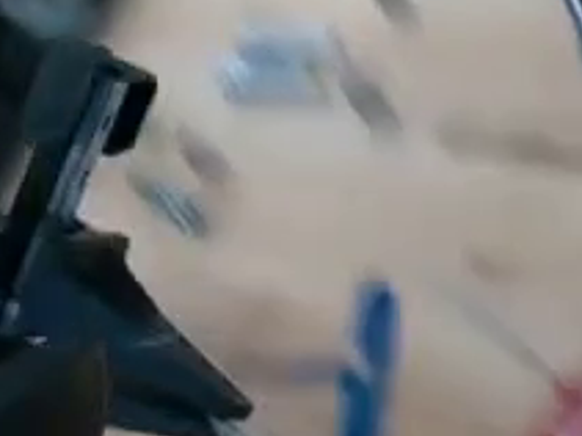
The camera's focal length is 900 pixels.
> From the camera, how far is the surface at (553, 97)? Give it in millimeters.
405
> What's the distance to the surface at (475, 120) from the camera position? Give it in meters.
0.426
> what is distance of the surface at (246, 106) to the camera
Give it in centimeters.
53.1
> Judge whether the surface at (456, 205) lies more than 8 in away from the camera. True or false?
true
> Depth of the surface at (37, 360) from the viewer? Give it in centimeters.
9.5
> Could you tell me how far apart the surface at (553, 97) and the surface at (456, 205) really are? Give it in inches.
2.6
